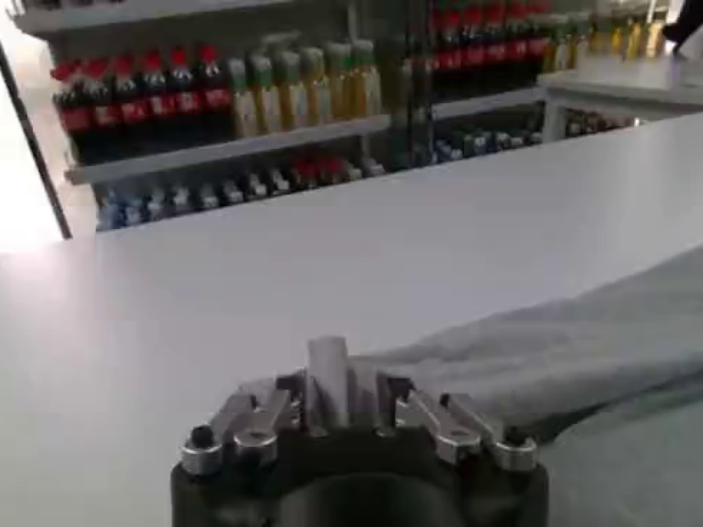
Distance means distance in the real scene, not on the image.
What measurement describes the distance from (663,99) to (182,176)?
1.229 m

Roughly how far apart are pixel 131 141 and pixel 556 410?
48.73 inches

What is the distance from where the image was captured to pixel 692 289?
329 millimetres

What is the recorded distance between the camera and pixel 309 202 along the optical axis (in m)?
0.562

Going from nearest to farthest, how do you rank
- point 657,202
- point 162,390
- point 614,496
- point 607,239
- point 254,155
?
point 614,496 < point 162,390 < point 607,239 < point 657,202 < point 254,155

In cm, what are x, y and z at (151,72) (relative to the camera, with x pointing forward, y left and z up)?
(115.7, 50.7, 48.3)

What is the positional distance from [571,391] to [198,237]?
38.3 centimetres

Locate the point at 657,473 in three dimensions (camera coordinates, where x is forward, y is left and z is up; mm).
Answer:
(211, -131, -90)

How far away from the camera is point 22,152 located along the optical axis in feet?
5.391

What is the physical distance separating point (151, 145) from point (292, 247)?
3.065ft

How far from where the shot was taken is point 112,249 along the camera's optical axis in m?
0.484

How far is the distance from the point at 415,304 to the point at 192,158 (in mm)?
1033

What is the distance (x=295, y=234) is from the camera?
48.1 centimetres

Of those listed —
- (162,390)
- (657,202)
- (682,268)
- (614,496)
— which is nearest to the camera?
(614,496)

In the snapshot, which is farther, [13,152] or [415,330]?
[13,152]

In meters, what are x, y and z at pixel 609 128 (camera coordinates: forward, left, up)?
(1.642, -0.854, 0.451)

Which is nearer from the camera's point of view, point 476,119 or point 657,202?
point 657,202

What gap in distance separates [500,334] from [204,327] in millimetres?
204

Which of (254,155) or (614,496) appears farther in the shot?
(254,155)

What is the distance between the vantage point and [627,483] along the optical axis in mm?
207

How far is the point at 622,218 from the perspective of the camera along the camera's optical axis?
0.450m

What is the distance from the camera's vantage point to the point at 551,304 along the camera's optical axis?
0.328m

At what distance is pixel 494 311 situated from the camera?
331 mm
